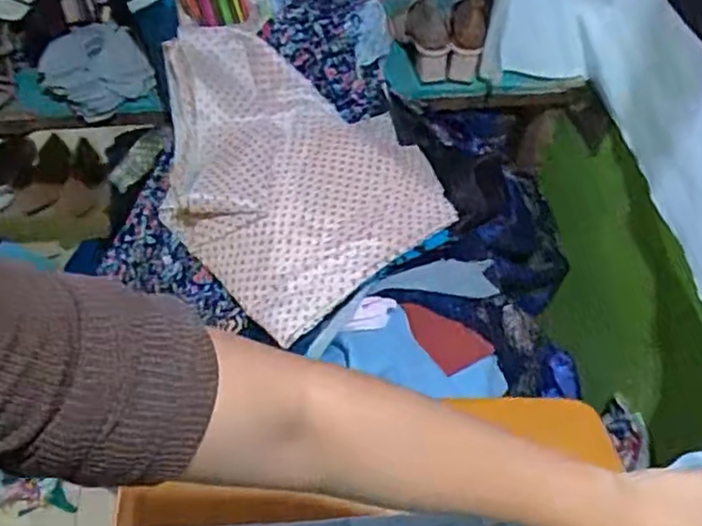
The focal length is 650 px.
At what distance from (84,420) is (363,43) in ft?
2.924

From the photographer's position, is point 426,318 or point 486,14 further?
point 486,14

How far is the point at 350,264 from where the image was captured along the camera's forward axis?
2.764 ft

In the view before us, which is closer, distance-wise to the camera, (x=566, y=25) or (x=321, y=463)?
(x=321, y=463)

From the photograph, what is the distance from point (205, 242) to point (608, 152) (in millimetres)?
721

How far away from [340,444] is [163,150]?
85.9 centimetres

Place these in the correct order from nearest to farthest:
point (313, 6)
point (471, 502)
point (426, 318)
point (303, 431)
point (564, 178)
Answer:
point (303, 431) → point (471, 502) → point (426, 318) → point (313, 6) → point (564, 178)

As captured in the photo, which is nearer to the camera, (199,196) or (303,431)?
(303,431)

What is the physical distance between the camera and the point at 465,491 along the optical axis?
0.339 meters

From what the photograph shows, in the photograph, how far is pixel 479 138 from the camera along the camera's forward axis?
118.4cm

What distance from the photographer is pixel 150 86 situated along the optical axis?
1.058m

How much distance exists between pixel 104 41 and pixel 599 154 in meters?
0.904

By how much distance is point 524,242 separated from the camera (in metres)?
1.035

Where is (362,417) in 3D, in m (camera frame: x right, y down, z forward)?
(0.006, 0.077, 0.322)

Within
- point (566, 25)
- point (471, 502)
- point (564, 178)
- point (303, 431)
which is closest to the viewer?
point (303, 431)

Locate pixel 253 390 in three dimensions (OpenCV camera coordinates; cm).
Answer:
(-4.6, 5.9, 30.1)

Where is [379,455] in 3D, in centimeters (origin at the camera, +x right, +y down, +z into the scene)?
(1.4, 9.7, 32.7)

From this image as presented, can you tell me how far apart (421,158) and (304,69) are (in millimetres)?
230

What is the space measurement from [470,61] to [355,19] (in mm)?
223

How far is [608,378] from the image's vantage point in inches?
48.94

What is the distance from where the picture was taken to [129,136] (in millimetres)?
1299

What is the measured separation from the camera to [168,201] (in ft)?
3.300

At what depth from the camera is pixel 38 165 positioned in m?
1.476
